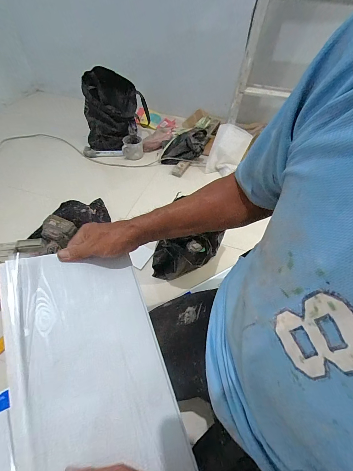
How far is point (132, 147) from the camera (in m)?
1.22
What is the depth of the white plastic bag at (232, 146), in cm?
118.5
